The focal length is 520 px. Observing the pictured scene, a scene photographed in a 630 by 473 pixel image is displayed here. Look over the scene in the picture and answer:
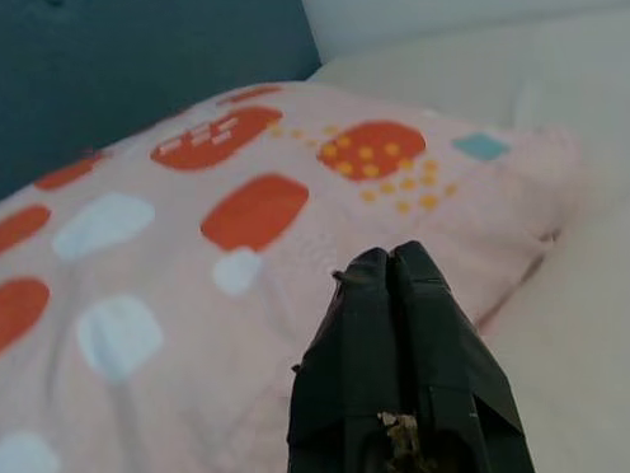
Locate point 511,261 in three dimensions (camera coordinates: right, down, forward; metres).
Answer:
(0.117, 0.015, 0.302)

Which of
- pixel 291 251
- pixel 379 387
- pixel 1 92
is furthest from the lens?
pixel 1 92

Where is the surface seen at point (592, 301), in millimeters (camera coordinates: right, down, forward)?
(181, 43, 328)

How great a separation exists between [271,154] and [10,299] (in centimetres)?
16.1

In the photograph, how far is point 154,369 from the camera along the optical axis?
234mm

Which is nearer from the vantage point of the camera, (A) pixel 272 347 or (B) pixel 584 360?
(A) pixel 272 347

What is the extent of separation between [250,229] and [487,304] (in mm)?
142

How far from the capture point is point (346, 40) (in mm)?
861

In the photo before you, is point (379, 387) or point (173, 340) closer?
point (379, 387)

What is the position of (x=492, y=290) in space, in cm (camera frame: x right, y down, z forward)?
(10.2, 3.1, 29.4)

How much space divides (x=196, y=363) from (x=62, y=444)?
60mm

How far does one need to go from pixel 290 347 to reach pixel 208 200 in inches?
4.09

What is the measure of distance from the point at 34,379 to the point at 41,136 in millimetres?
322

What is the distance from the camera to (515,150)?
12.58 inches

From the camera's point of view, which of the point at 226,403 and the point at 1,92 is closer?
the point at 226,403

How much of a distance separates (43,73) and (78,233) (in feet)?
0.878

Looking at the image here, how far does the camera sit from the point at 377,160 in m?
0.305

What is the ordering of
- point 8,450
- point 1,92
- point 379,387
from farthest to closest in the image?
point 1,92 → point 8,450 → point 379,387

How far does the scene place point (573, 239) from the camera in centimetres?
37.4

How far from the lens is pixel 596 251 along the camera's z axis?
35.8 cm

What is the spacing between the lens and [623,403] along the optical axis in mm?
275

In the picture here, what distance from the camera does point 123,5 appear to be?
549 mm

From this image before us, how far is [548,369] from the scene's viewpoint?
12.02 inches
